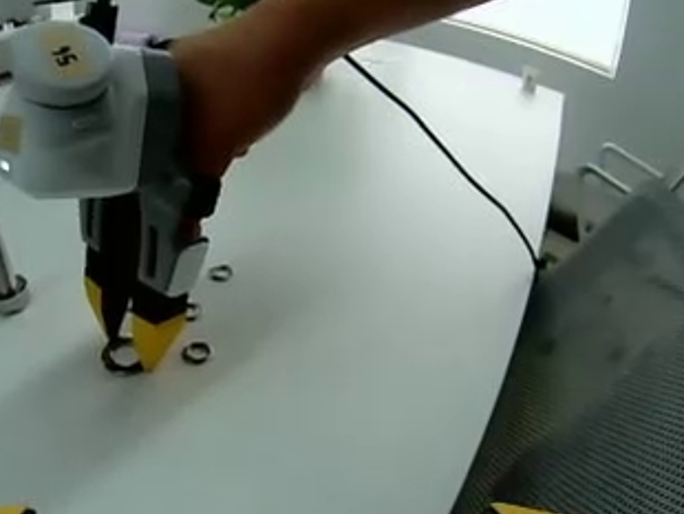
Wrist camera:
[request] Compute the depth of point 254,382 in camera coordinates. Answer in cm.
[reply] 27.1 cm
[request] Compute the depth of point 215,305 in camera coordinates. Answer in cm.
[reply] 32.5 cm
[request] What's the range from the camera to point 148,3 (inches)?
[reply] 119.6 in
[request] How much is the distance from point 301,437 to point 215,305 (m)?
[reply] 0.126 m
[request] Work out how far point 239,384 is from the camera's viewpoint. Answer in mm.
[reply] 267 mm
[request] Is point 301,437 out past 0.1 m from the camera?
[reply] yes
